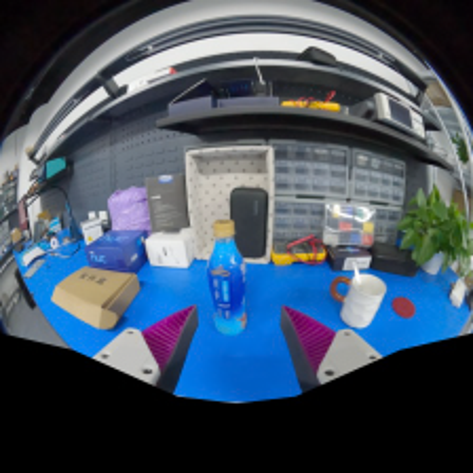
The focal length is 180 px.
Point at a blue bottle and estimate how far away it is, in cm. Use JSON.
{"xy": [224, 269], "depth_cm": 26.0}
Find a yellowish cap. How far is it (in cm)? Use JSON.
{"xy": [222, 229], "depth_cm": 25.4}
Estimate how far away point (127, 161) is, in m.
0.765
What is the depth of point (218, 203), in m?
0.598
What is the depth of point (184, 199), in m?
0.603
